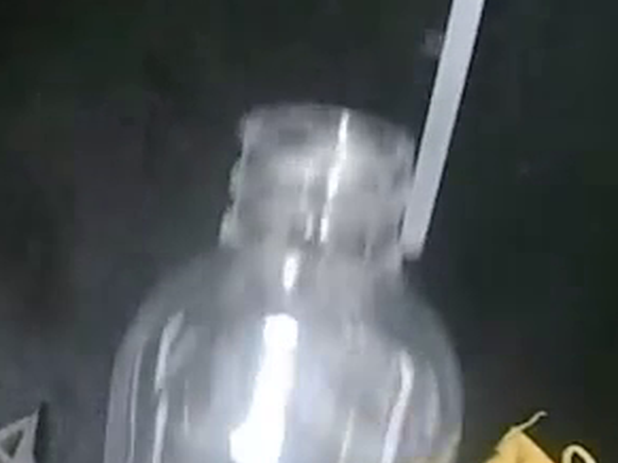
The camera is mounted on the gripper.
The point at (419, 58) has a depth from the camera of 13.0 cm.
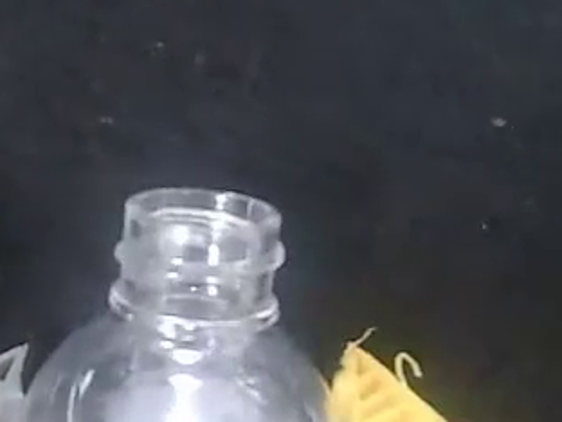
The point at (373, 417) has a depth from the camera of 11.3 cm.
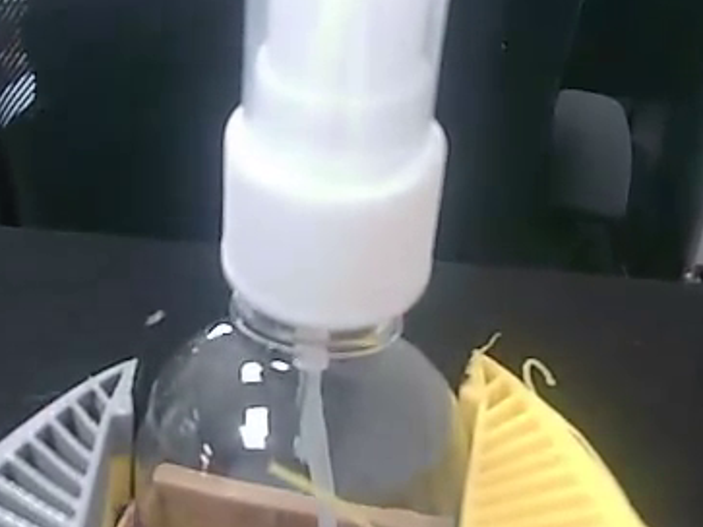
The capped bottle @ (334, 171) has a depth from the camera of 9.4 cm.
